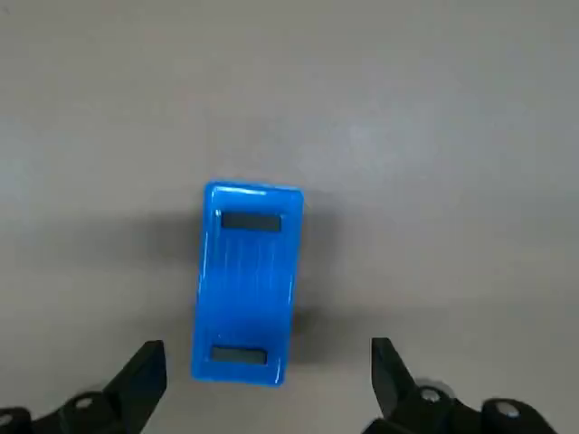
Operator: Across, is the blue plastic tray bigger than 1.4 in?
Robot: Yep.
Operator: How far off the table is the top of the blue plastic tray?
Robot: 1.4 in.
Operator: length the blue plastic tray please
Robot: 4.2 in.
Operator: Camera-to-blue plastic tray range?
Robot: 7.1 in.
